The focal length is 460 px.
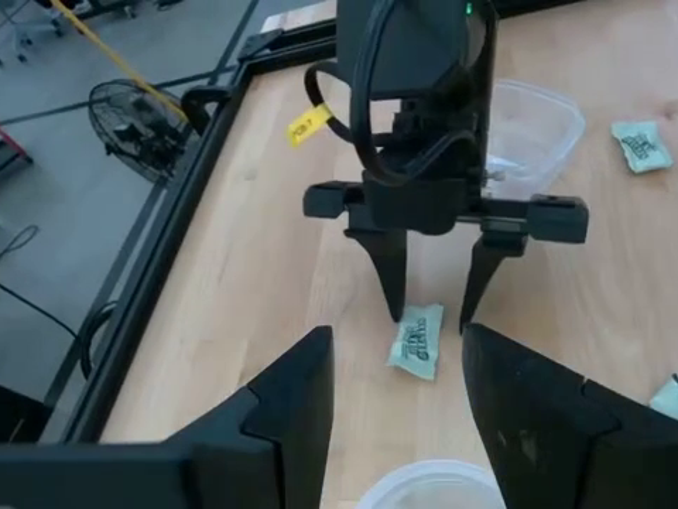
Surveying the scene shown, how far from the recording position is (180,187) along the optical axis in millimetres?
516

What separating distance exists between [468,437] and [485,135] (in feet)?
0.599

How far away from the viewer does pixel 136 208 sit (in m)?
2.192

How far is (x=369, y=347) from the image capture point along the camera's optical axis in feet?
1.100

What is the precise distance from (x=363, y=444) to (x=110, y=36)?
4576mm

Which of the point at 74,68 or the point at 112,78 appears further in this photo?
the point at 74,68

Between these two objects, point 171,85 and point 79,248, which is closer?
point 79,248

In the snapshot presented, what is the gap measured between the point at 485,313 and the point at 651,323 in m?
0.102

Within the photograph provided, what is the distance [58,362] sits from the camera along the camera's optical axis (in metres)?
1.712

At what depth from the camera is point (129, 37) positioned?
3.769 m

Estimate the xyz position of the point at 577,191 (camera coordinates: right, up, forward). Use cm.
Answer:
(19.1, 5.0, 36.0)

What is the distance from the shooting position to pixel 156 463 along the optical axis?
0.115 ft

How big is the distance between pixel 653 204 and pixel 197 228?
16.28 inches

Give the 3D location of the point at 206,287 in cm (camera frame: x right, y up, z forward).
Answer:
(-12.2, -3.1, 42.8)

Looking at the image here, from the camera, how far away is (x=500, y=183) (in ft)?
1.256

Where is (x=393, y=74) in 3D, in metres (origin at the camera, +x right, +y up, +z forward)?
(0.024, 0.078, 0.198)

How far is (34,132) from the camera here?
10.318 feet

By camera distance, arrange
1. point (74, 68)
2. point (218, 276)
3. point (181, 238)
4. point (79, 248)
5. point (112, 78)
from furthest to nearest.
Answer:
point (74, 68) > point (112, 78) > point (79, 248) > point (181, 238) > point (218, 276)

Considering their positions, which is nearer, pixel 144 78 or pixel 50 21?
pixel 144 78

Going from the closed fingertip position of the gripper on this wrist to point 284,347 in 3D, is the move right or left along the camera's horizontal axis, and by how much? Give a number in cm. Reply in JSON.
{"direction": "left", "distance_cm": 5.6}

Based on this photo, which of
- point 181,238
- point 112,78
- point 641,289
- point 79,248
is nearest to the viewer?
point 641,289

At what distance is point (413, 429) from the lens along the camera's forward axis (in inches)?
11.37

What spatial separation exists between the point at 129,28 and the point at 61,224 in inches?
93.82

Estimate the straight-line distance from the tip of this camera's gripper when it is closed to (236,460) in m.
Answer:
0.069

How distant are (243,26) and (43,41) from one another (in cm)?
251.0

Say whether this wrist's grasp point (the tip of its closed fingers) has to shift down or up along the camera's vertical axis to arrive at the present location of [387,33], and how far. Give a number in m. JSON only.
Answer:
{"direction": "up", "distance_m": 0.114}

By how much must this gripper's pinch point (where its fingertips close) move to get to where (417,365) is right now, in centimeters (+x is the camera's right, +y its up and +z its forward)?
(4.0, -5.6, 20.2)
